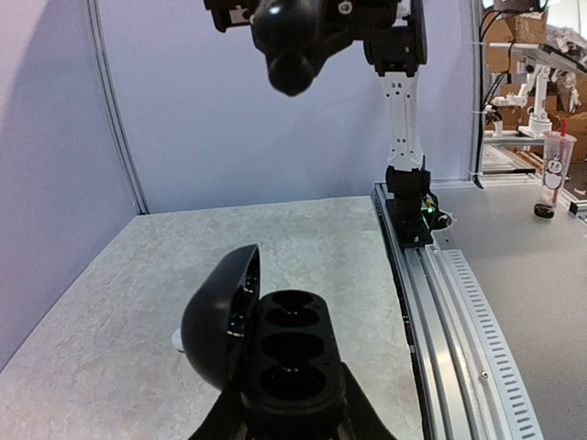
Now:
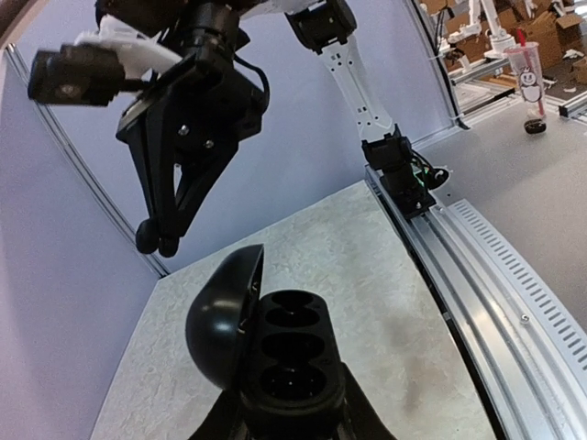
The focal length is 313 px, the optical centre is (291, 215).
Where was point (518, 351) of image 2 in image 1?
[470, 402]
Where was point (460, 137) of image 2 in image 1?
[472, 192]
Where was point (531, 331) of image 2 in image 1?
[486, 388]
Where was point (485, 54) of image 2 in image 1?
[520, 128]
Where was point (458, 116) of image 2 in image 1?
[476, 173]
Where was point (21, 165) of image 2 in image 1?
[50, 53]
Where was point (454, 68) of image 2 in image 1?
[487, 128]
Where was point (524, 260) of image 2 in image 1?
[497, 324]
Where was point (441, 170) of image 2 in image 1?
[445, 215]
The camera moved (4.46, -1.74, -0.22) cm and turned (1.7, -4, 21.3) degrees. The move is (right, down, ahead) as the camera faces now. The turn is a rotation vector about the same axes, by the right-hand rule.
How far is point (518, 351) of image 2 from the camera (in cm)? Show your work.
In image 1: (470, 402)
Lens distortion: too large to triangulate
Depth by eye ≈ 25.9 cm
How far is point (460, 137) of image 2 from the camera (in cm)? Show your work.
In image 1: (472, 192)
Lens distortion: too large to triangulate
Depth by eye ≈ 69.8 cm
